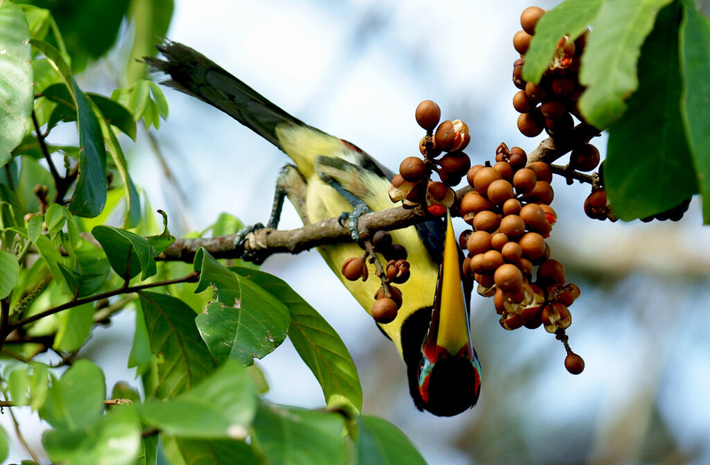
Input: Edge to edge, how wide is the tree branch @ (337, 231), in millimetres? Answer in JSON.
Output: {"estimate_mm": 12}
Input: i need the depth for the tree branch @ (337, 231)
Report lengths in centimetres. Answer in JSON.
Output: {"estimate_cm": 59.9}
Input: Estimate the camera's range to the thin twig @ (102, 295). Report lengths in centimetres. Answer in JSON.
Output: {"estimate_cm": 51.4}
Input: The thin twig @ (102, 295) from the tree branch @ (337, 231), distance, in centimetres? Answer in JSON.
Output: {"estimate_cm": 14.2}
